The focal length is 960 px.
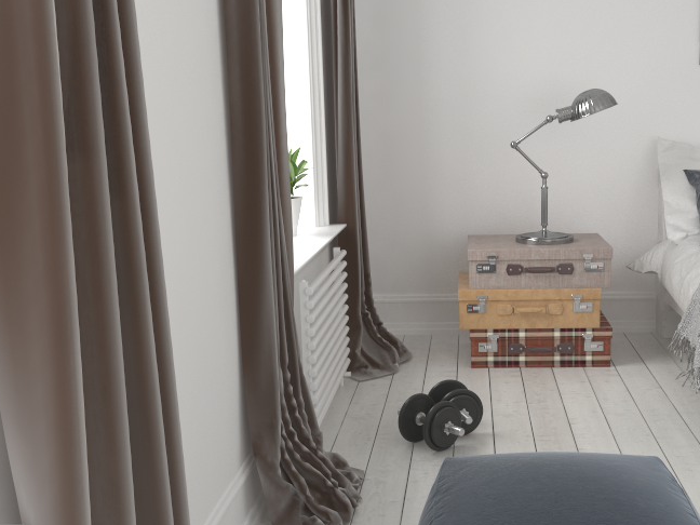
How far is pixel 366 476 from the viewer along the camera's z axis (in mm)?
3111

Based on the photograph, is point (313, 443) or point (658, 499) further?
point (313, 443)

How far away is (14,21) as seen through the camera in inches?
45.2

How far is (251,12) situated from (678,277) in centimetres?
236

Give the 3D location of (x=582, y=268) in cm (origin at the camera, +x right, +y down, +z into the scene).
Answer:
(104, 3, 423)

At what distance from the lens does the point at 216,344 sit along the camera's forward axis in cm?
245

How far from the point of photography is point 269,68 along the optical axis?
280 cm

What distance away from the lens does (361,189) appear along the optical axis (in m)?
4.49

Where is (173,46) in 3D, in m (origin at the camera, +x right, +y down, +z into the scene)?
(-0.38, -0.47, 2.14)

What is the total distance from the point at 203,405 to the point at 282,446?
0.48 meters

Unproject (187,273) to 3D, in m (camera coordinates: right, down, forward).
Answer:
(-0.37, 0.03, 2.21)

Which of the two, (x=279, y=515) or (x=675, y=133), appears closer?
(x=279, y=515)

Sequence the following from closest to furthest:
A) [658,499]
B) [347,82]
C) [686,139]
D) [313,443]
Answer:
[658,499] < [313,443] < [347,82] < [686,139]

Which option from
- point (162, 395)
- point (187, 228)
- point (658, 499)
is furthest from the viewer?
point (187, 228)

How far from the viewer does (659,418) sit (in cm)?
355

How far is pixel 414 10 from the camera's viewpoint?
483 centimetres

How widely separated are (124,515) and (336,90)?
3150mm

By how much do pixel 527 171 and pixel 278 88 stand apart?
7.74 feet

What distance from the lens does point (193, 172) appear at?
2.28 meters

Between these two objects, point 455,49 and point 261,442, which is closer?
point 261,442

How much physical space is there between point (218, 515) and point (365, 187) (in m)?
2.83

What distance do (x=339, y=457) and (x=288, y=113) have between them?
1685mm

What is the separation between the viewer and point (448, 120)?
490 cm
